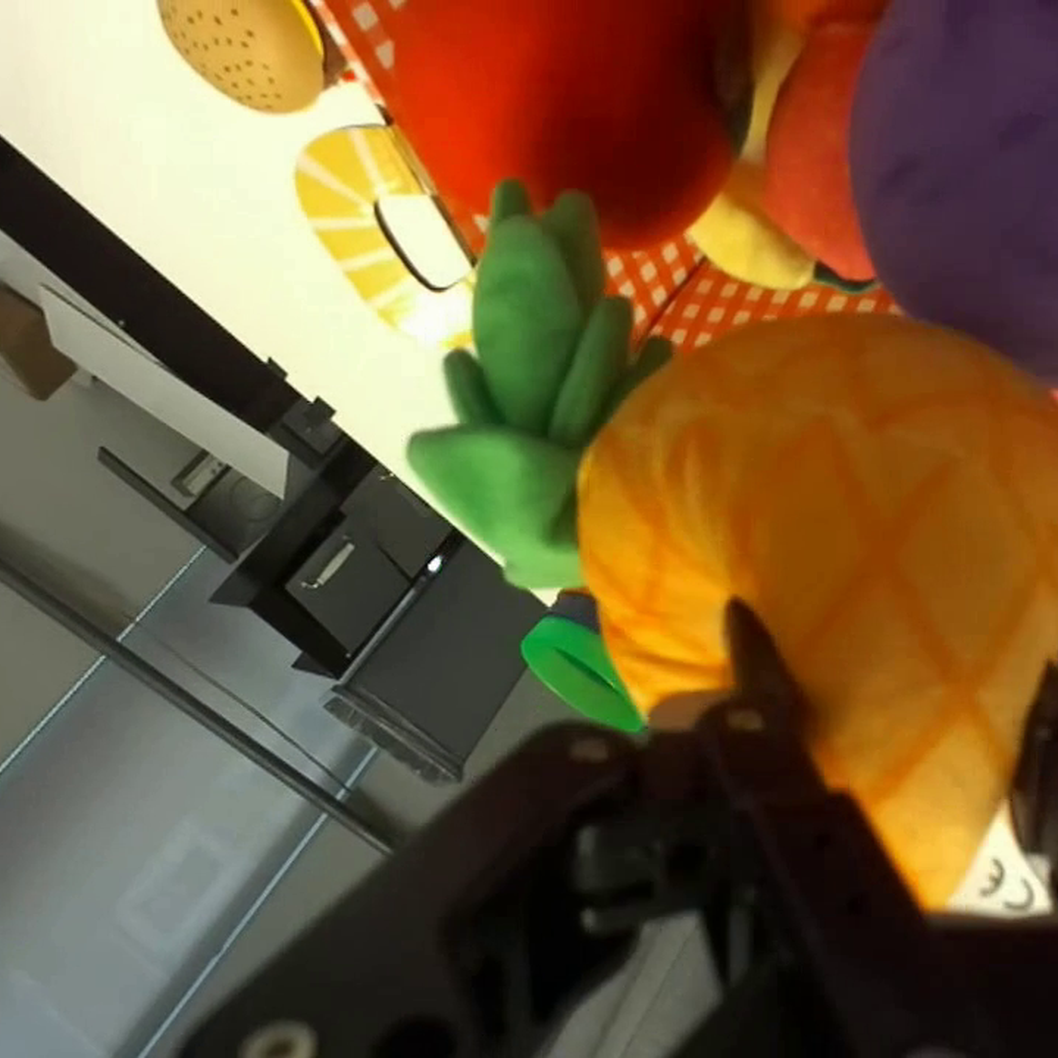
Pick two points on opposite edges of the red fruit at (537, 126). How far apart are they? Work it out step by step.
Real size ~ 7.2 cm
Opposite edges: (400, 126), (745, 126)
Size in the image = 745 - 400 = 345 px
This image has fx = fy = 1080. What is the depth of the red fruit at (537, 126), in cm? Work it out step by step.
Distance from the camera = focal length * real size / size in the image = 1080 * 7.2 / 345 = 22.5 cm
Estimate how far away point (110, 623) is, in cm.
251.7
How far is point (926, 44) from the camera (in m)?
0.163
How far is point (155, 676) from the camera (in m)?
2.519
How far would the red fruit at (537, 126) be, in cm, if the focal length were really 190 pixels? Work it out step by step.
Distance from the camera = focal length * real size / size in the image = 190 * 7.2 / 345 = 4.0 cm
